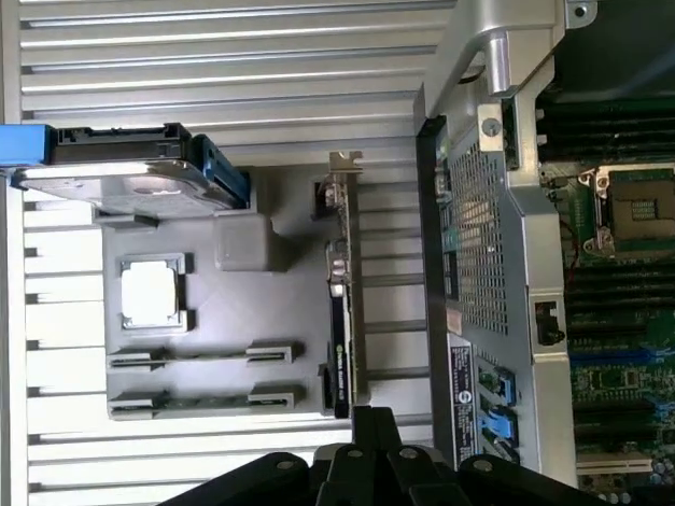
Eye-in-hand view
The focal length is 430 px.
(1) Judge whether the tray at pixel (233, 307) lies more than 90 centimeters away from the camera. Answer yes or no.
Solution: No
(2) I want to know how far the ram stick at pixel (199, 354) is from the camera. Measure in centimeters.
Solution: 35.2
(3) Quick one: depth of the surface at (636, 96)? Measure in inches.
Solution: 13.4
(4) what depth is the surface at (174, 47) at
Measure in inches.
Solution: 14.9
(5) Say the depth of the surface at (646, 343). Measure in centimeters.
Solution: 33.7
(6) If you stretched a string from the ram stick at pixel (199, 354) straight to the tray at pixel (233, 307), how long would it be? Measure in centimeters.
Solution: 4.8
